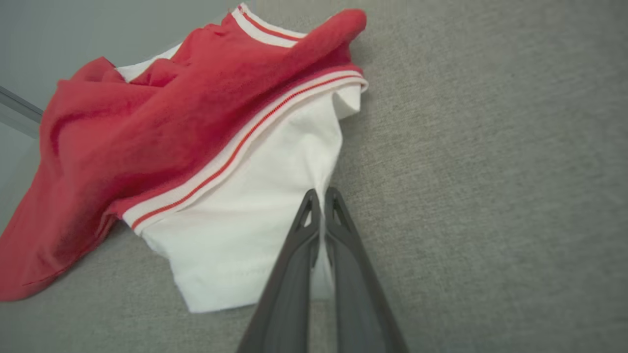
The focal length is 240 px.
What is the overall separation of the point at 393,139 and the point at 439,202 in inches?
1.45

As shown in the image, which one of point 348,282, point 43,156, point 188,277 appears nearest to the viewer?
point 348,282

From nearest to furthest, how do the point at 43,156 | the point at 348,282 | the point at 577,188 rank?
the point at 348,282 → the point at 577,188 → the point at 43,156

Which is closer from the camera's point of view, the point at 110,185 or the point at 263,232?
the point at 263,232

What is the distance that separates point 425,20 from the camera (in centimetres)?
14.6

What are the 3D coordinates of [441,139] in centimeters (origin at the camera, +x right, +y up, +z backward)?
(5.9, 1.6, -11.0)

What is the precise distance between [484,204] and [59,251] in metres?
0.25

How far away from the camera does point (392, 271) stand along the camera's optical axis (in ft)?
0.32

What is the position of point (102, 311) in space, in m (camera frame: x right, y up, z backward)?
(-0.136, -0.087, -0.149)

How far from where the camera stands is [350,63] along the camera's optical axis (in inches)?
5.65

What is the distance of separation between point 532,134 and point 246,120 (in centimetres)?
13.7

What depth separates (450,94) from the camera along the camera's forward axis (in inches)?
4.63

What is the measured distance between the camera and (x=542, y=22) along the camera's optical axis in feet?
0.38

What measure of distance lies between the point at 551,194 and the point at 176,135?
0.17 m

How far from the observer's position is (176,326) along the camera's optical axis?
0.12m

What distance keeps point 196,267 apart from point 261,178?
0.05 metres

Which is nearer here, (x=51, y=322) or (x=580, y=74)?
(x=580, y=74)

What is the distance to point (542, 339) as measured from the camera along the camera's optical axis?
7.5 cm

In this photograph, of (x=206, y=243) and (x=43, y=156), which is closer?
(x=206, y=243)

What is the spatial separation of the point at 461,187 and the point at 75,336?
0.25 m

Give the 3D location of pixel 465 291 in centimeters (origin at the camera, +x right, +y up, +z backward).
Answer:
(5.6, -4.3, -8.7)

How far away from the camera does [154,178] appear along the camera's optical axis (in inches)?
5.58

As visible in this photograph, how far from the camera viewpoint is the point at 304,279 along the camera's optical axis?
0.07 meters
